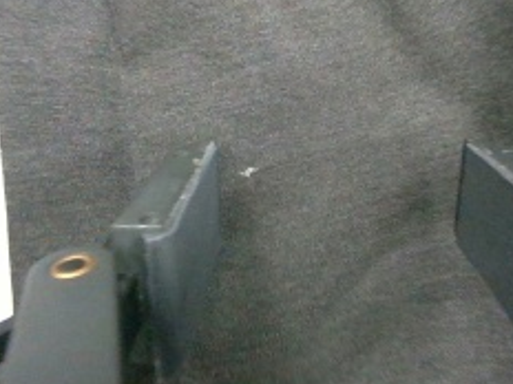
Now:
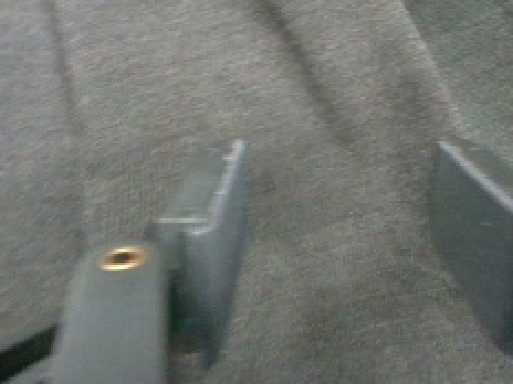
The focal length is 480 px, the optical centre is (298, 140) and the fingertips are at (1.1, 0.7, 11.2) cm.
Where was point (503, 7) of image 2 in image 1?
out of view
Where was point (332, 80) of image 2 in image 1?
[418, 7]
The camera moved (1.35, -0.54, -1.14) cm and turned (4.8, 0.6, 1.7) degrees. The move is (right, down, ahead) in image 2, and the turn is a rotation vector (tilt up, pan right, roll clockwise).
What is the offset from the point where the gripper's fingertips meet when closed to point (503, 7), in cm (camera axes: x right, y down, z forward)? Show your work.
Same point in image 1: out of view, so can't triangulate
Depth by eye: about 15.3 cm
Right of the camera = (x - centre x) * depth / focal length = (503 - 298) * 15.3 / 480 = 6.5 cm
Down from the camera = (y - centre y) * depth / focal length = (7 - 140) * 15.3 / 480 = -4.2 cm
From the fingertips = (right, down, depth) - fingertips = (6.5, -4.2, 15.3) - (1.1, 0.7, 11.2) = (5.4, -4.9, 4.1) cm
If I closed now, would that point be between the fingertips? no
